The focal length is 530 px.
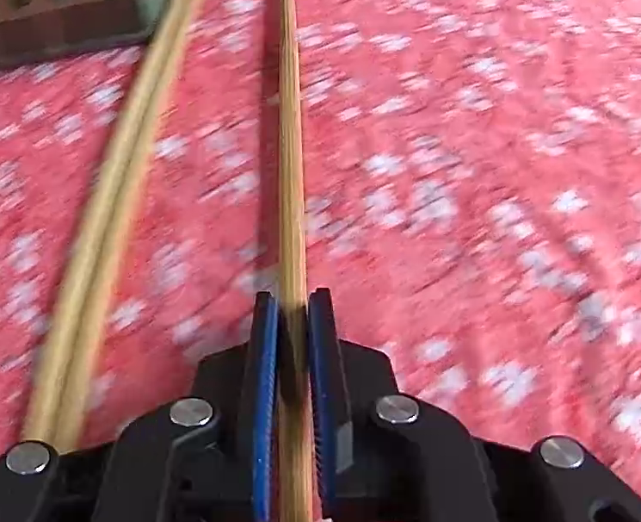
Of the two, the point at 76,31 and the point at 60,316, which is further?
the point at 76,31

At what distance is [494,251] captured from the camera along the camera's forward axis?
146 millimetres

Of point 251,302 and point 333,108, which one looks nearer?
point 251,302

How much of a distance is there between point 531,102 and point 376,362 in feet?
0.416

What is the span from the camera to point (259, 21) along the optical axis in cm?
20.4

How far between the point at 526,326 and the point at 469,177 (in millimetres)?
51

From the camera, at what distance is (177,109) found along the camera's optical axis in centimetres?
17.8

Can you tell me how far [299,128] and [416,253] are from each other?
0.056 metres

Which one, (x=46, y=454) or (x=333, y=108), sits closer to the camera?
(x=46, y=454)

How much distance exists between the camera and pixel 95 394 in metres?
0.127

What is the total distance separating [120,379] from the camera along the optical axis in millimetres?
129

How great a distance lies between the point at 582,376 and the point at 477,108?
98mm

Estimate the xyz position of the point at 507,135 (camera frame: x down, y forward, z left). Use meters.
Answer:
(-0.040, 0.168, -0.063)

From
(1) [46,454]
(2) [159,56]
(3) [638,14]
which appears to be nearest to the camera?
(1) [46,454]

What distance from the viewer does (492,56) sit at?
189 mm

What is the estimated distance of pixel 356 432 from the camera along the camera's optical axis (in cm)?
7.7

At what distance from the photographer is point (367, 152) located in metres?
0.166

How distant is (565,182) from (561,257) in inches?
1.14

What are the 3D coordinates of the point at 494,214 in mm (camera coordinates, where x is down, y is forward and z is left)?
(-13, 152, -52)

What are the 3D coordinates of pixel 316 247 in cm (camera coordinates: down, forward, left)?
(-0.4, 14.8, 0.1)

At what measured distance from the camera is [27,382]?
12.8 cm

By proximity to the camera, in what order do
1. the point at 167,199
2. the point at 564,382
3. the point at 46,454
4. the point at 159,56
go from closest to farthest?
the point at 46,454 → the point at 564,382 → the point at 167,199 → the point at 159,56
